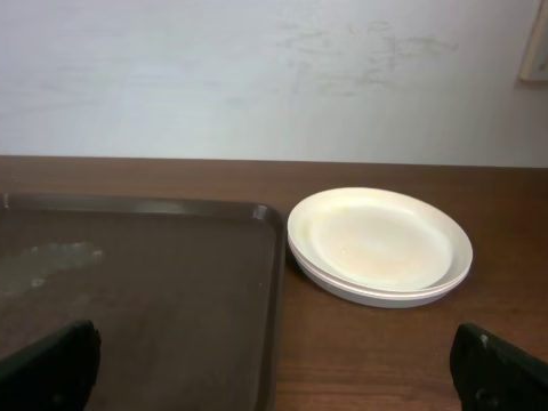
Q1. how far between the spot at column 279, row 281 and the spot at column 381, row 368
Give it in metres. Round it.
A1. Estimated: 0.11 metres.

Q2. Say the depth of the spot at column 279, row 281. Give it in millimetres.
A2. Looks like 340 millimetres.

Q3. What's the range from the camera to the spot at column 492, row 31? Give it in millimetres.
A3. I'd say 517 millimetres.

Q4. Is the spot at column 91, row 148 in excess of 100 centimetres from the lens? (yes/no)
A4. No

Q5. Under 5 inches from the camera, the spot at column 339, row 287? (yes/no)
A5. No

